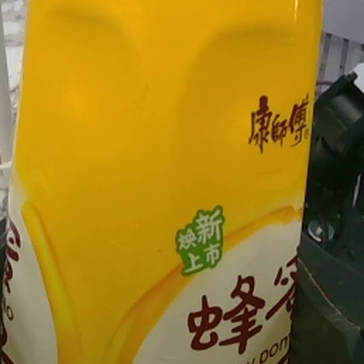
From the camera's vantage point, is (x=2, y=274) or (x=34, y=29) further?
(x=2, y=274)

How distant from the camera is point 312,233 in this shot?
648 mm

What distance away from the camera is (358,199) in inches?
27.64

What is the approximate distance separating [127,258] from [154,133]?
0.020 m

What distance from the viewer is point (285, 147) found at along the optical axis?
0.086m

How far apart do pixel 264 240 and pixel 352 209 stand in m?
0.629

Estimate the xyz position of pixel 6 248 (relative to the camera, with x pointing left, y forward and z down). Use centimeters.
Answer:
(3.5, 11.0, 1.3)

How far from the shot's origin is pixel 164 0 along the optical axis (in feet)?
0.241

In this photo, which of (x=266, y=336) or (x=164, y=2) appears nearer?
(x=164, y=2)

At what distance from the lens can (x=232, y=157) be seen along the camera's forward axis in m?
0.081

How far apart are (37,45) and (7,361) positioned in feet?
0.193

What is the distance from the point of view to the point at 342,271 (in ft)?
0.328

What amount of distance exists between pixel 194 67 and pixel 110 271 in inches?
1.30

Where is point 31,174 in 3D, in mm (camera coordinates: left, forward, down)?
(24, 88, -1)

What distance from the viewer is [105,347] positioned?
88 mm

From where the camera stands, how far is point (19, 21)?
2.619 ft

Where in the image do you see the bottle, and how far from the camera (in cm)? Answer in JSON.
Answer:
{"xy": [167, 229], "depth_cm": 8.2}
